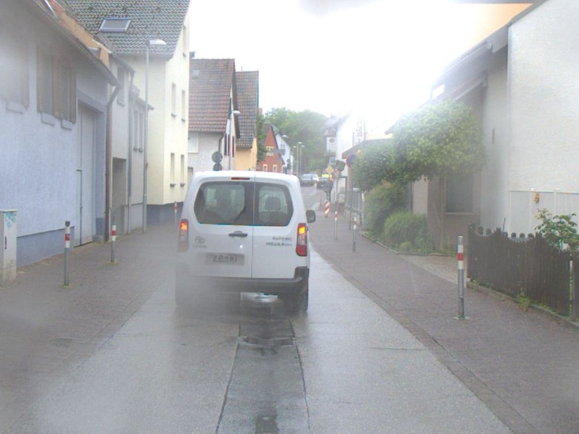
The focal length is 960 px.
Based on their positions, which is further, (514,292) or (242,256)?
(514,292)

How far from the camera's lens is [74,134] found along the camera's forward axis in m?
22.0

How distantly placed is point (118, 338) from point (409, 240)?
57.7 feet

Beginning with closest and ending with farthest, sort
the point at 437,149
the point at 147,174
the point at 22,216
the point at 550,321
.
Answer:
the point at 550,321 → the point at 22,216 → the point at 437,149 → the point at 147,174

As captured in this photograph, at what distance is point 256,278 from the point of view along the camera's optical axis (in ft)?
39.3

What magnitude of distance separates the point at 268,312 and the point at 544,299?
11.2ft

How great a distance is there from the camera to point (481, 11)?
38030mm

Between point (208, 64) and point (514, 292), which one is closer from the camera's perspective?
point (514, 292)

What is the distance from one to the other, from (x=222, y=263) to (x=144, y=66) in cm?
2694

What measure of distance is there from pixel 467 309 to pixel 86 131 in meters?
15.1

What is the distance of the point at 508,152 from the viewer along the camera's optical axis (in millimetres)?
23938

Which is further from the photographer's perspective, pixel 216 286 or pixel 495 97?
pixel 495 97

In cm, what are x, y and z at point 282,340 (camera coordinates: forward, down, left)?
(1034, 127, 8)

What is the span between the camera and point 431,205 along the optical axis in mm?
27564

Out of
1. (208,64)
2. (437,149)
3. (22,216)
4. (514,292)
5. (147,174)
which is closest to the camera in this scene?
(514,292)

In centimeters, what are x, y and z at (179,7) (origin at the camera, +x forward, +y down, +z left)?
(4146, -873, 483)

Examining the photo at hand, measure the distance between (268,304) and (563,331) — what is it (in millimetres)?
3567

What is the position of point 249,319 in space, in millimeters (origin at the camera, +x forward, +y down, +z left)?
(11934, 1216, 498)

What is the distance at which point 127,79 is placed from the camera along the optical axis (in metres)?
30.5

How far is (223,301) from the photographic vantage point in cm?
1195

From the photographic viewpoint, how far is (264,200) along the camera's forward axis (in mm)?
11983

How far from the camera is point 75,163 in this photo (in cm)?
2215

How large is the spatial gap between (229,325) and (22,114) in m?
6.66
